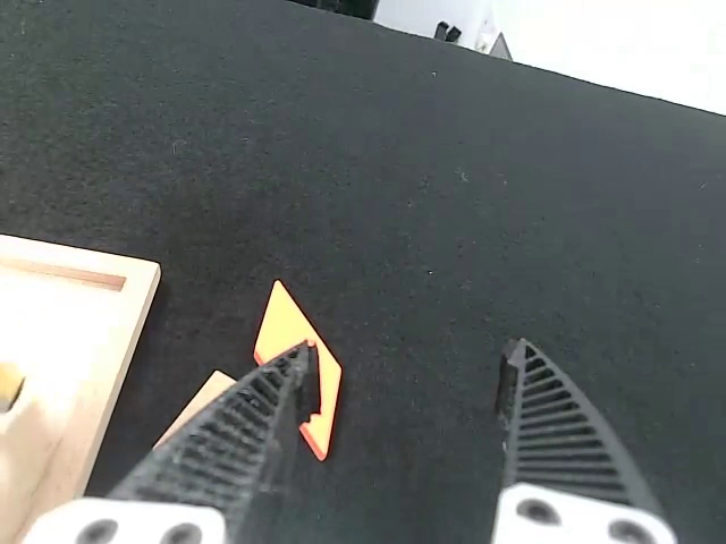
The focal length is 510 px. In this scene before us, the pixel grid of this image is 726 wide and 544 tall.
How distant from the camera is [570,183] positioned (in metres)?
0.30

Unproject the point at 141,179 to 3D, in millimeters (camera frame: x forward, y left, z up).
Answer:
(235, 98, 39)

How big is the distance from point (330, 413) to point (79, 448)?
81 mm

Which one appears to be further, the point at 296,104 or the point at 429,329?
the point at 296,104

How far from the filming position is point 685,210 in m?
0.31

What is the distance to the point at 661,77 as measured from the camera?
61.8 cm

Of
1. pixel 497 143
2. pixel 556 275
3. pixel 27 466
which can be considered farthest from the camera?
pixel 497 143

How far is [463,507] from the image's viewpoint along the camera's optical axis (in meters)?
0.18

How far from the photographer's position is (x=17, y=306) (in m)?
0.19

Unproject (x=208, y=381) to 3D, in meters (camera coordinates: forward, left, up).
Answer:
(0.185, 0.053, -0.042)

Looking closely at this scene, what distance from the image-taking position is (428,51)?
13.89 inches

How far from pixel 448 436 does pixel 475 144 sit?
6.98 inches

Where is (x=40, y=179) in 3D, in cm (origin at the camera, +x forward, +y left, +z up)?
(22.4, 13.7, 3.7)

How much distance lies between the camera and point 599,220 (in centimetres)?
28.5

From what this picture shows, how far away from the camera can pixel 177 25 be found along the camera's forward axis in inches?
12.22

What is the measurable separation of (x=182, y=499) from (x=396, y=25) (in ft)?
3.85

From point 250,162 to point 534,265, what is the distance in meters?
0.15

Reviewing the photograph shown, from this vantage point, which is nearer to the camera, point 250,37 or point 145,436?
point 145,436

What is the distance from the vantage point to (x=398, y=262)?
238 millimetres

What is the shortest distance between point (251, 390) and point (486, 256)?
171 mm

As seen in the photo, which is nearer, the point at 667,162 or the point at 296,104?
the point at 296,104

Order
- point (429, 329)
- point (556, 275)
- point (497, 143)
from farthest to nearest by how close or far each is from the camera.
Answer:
point (497, 143) > point (556, 275) > point (429, 329)

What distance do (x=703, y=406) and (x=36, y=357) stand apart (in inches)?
10.57
